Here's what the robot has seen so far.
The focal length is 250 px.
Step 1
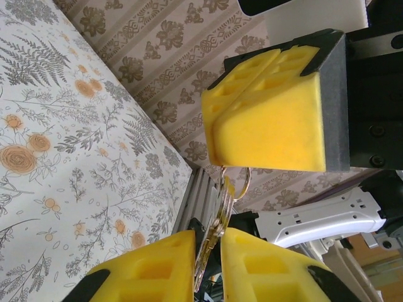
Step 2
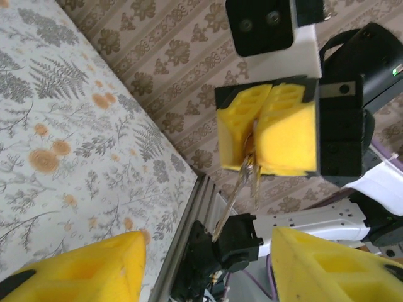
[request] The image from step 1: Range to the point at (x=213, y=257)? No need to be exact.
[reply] The camera is 42 cm from the point at (x=213, y=257).
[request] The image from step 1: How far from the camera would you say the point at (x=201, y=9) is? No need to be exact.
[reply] Its depth is about 56 cm.
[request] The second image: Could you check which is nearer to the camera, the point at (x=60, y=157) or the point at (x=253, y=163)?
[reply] It's the point at (x=253, y=163).
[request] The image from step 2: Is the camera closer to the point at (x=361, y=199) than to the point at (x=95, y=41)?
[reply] Yes
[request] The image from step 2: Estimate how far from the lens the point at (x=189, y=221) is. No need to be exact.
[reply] 57 cm or so.
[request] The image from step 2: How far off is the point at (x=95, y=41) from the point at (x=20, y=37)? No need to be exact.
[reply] 26 cm
